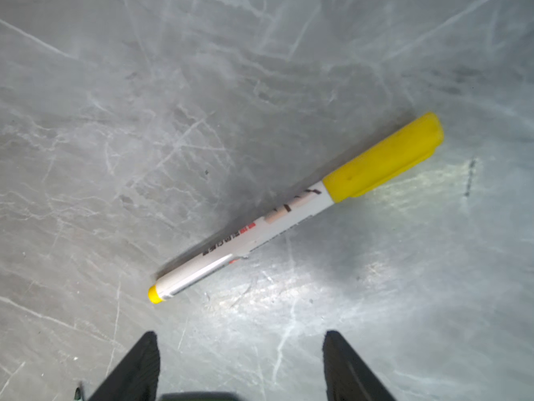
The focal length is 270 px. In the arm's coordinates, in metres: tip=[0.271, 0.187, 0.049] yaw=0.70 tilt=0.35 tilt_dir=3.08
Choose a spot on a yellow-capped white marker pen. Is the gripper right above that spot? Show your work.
Yellow-capped white marker pen: pixel (408, 147)
Going straight down, the gripper lands at: (263, 286)
Gap right in the picture ~ 0.054 m
Gap up in the picture ~ 0.064 m
Picture right, in the arm's axes = (cos(yaw), sin(yaw)) = (cos(0.70), sin(0.70)) = (0.765, 0.644)
Picture up, in the arm's axes = (-sin(yaw), cos(yaw)) = (-0.644, 0.765)
Move = gap right * picture right + gap up * picture up = 0.054 * (0.765, 0.644) + 0.064 * (-0.644, 0.765) = (0.000, 0.084) m
New position = tip + move = (0.271, 0.187) + (0.000, 0.084) = (0.271, 0.271) m
Length of the move = sqrt(0.000**2 + 0.084**2) = 0.084 m
Lined up (within 0.02 m)? 0.084 >= 0.02, so no
